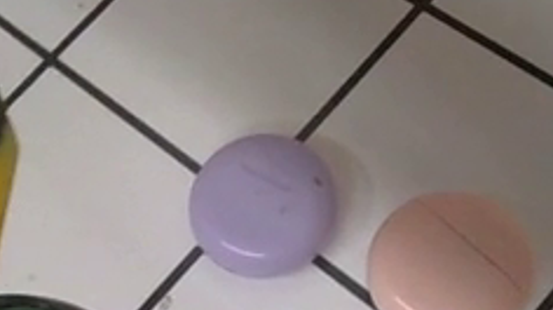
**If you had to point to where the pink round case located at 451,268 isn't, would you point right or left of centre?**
left

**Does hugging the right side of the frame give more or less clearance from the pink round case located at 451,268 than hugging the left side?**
less

